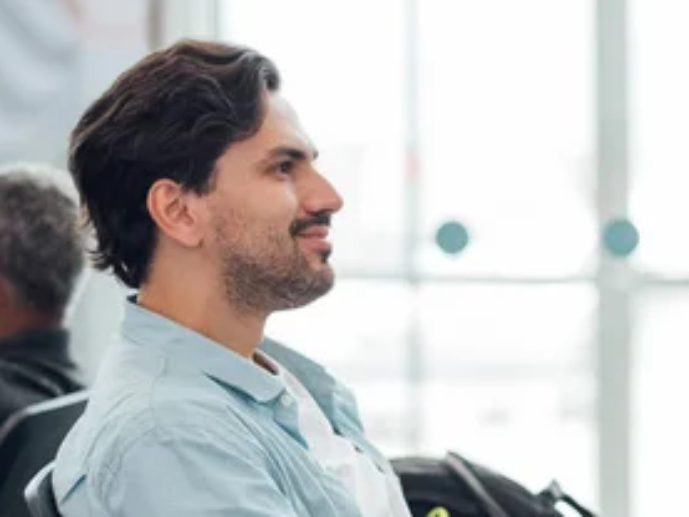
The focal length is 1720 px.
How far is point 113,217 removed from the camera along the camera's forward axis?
1904 mm

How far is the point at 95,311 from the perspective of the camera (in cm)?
338

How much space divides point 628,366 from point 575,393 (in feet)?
0.37

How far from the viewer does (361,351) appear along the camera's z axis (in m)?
3.35

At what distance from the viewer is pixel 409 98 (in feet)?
10.9

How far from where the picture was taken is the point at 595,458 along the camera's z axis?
3251 mm

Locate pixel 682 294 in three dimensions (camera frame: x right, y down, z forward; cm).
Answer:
(64, 7, 321)

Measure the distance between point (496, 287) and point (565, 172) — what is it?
26 centimetres

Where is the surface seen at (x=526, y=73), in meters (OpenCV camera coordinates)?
(0.35, -0.35, 3.27)

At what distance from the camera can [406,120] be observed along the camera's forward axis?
10.9 ft

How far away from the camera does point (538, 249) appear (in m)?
3.26

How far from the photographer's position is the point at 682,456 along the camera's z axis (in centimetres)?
323

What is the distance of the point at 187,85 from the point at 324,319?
4.98 ft

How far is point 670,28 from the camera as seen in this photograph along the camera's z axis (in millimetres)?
3205

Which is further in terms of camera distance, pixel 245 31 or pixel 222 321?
pixel 245 31

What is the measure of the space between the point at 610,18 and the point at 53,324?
118 centimetres

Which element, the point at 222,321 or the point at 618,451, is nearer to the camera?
the point at 222,321

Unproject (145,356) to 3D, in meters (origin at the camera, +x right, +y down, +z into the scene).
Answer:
(-0.20, 0.10, 1.77)

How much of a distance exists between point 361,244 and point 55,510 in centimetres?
173

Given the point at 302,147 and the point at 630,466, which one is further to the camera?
the point at 630,466

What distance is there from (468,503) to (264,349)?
0.64 m
